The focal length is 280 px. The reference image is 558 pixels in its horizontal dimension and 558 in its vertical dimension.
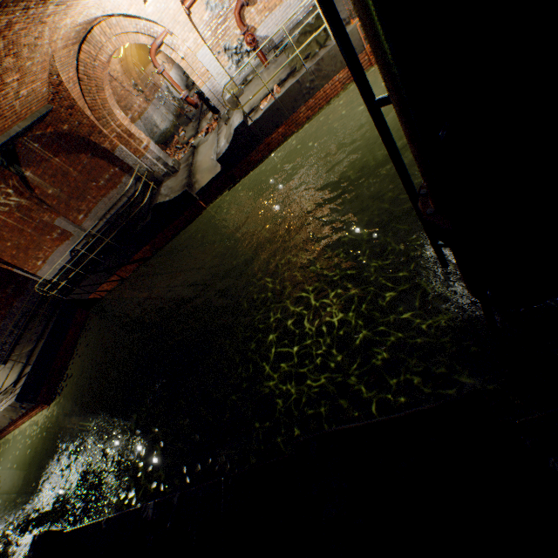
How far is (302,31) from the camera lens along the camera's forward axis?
9305mm

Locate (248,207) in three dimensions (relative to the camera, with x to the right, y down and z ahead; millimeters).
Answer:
(-1290, -3084, 11961)

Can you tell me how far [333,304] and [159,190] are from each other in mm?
8551

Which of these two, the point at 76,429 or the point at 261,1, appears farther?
the point at 76,429

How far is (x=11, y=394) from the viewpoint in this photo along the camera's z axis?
11273mm

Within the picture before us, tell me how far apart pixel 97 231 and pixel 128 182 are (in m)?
3.38

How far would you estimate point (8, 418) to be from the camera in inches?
454

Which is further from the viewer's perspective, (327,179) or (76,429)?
(76,429)

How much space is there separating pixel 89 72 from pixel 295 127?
730cm

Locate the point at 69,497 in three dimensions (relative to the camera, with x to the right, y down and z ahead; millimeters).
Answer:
(-9136, 9516, 12156)

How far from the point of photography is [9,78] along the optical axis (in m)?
6.28

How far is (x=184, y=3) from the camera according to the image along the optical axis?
8695 mm

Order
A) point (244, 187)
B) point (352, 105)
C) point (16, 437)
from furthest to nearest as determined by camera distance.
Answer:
point (16, 437) → point (244, 187) → point (352, 105)

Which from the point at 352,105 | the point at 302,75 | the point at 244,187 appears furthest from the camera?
the point at 244,187

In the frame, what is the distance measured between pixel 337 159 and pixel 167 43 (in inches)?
274

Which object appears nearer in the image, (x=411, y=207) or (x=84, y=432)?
(x=411, y=207)

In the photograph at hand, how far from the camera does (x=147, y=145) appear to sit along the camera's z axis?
11.7 m

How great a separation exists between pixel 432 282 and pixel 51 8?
35.8 ft

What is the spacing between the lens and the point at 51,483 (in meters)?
15.5

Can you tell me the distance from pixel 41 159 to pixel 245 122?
8.83m

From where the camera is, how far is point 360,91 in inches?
91.4

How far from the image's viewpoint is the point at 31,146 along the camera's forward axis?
11016mm

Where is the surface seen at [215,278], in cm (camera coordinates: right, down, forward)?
(-326, -2, 1438)
